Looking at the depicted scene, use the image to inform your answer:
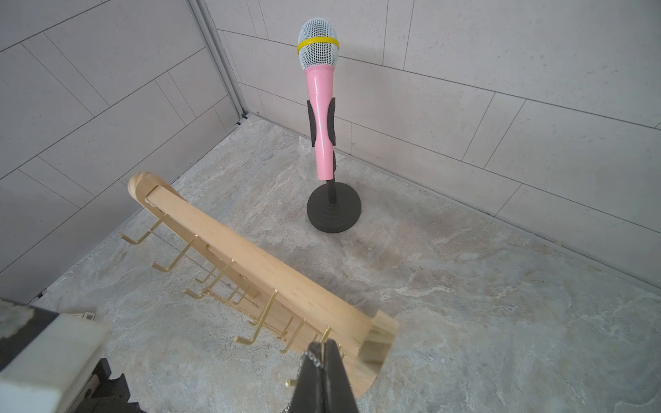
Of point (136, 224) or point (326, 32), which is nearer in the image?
point (326, 32)

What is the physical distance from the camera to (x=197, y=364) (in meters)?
0.386

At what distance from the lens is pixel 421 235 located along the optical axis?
0.440 m

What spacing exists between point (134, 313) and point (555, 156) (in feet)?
2.420

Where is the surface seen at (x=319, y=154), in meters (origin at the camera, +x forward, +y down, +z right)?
(0.317, -0.082, -0.001)

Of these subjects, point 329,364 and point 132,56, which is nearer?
point 329,364

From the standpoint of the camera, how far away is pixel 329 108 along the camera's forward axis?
0.981ft

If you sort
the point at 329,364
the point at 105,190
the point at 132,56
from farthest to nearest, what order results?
the point at 105,190 → the point at 132,56 → the point at 329,364

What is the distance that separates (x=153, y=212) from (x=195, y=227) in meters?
0.063

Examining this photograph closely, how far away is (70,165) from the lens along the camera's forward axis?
1.651 ft

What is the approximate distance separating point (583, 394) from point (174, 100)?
0.930 metres

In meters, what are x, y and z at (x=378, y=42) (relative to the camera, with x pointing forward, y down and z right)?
(0.365, -0.259, 0.093)

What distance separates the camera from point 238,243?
0.528 ft

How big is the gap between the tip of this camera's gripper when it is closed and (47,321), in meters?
0.122

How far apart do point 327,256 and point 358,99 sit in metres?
0.298

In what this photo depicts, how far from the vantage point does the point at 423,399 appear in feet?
1.053

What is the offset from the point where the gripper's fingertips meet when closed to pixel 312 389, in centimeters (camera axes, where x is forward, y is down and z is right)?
(-2.7, -0.4, -0.3)

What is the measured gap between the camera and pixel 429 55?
1.102 ft

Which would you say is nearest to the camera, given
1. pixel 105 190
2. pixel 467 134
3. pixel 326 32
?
pixel 326 32

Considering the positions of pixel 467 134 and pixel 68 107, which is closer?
pixel 467 134

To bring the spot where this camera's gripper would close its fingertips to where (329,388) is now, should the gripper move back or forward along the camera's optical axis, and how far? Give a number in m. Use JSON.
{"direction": "back", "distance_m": 0.026}

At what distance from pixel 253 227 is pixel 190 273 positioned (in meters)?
0.150

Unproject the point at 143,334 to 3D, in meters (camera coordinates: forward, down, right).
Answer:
(0.424, 0.197, -0.325)

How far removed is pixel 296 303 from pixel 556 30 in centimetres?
35.9

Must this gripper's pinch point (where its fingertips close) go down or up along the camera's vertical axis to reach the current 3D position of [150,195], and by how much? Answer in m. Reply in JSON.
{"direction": "up", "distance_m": 0.069}

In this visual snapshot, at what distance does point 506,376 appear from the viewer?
1.051 ft

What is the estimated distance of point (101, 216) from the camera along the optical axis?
0.589 metres
